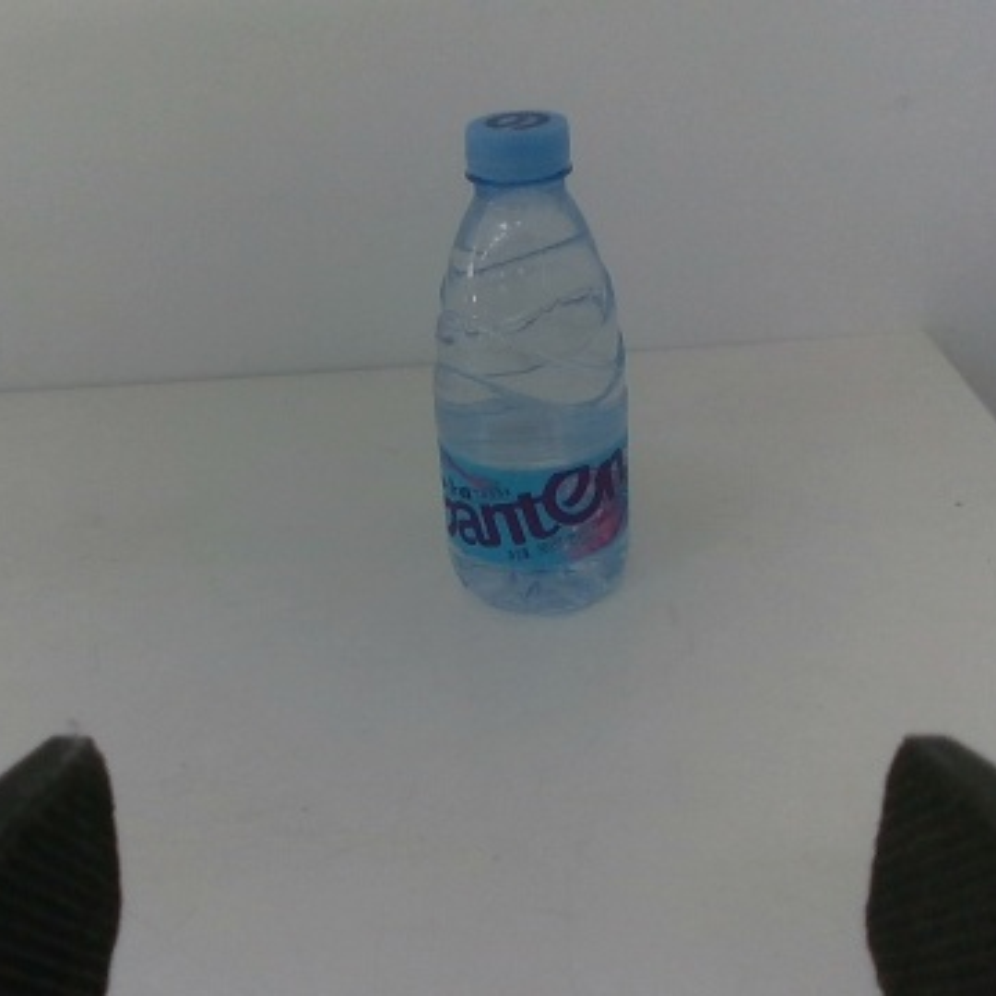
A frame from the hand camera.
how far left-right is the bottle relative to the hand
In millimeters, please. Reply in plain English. To line the gripper up with the bottle, it needs to move 24 mm to the right.
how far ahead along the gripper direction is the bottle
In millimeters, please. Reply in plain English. Along where the gripper points, the separation between its tips and the bottle is 282 mm.
